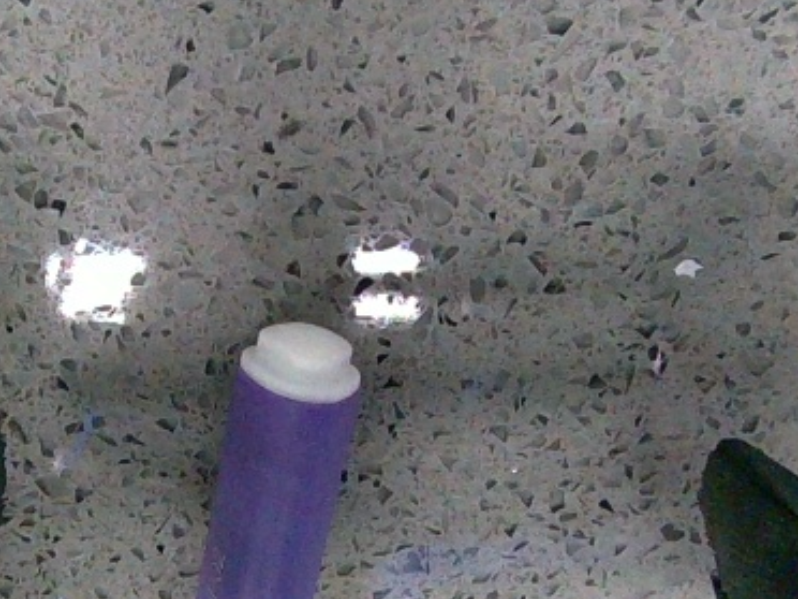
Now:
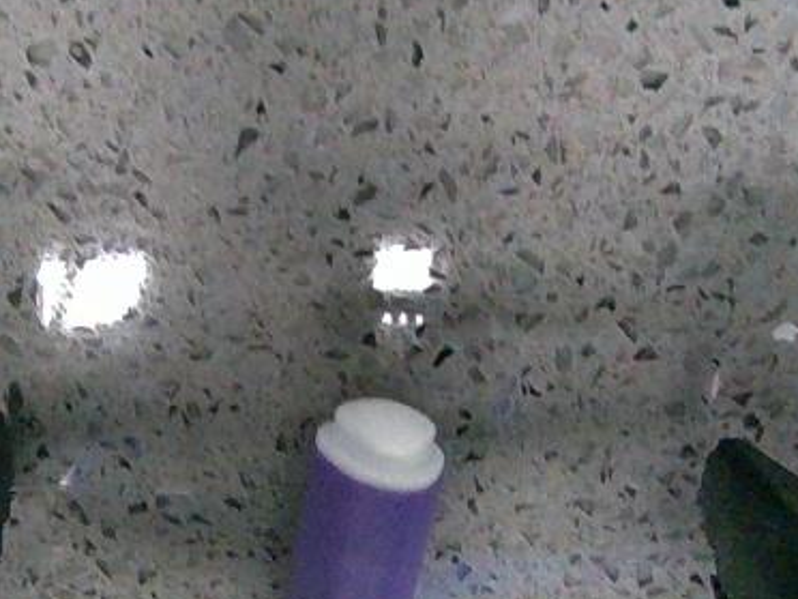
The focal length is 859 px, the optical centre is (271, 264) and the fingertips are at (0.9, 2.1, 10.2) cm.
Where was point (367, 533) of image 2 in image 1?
[285, 444]
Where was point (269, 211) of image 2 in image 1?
[198, 143]
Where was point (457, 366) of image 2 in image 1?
[377, 294]
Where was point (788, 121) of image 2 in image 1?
[686, 66]
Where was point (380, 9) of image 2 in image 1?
out of view
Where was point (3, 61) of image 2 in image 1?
out of view
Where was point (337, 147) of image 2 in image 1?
[262, 83]
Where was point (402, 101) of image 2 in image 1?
[322, 41]
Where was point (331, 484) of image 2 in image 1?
[252, 399]
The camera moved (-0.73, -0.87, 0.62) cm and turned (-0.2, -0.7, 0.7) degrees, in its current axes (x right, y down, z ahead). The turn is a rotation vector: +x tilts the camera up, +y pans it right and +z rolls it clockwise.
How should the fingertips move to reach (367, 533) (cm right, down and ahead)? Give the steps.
Match in image 1: (285, 444)
Lens distortion: small
Corrected for the turn = (285, 444) rotated by (0.2, 0.7, -0.7) degrees = (298, 441)
Shift in y = 441 - 533 = -92 px
Pixels from centre = 441 - 264 = 177 px
Depth = (focal length * move down - pixels from centre * move ahead) / shift = (859 * (-0.87) - 177 * 0.62) / (-92) = (-747.33 - 109.74) / (-92) = -857.07 / (-92) = 9.3 cm
Right of the camera = (x - centre x) * depth / focal length = (367 - 271) * 9.3 / 859 = 1.0 cm
Down from the camera = (y - centre y) * depth / focal length = (533 - 264) * 9.3 / 859 = 2.9 cm
Offset = (right, down, depth) - fingertips = (1.0, 2.9, 9.3) - (0.9, 2.1, 10.2) = (0.1, 0.8, -0.9) cm
Between the fingers? yes
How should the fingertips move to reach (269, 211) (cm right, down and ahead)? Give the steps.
Match in image 1: (198, 143)
Lens distortion: small
Corrected for the turn = (198, 143) rotated by (0.2, 0.7, -0.7) degrees = (207, 141)
Shift in y = 141 - 211 = -70 px
Pixels from centre = 141 - 264 = -123 px
Depth = (focal length * move down - pixels from centre * move ahead) / shift = (859 * (-0.87) - (-123) * 0.62) / (-70) = (-747.33 - (-76.26)) / (-70) = -671.07 / (-70) = 9.6 cm
Right of the camera = (x - centre x) * depth / focal length = (269 - 271) * 9.6 / 859 = 0.0 cm
Down from the camera = (y - centre y) * depth / focal length = (211 - 264) * 9.6 / 859 = -0.6 cm
Offset = (right, down, depth) - fingertips = (0.0, -0.6, 9.6) - (0.9, 2.1, 10.2) = (-0.9, -2.7, -0.6) cm
Between the fingers? no
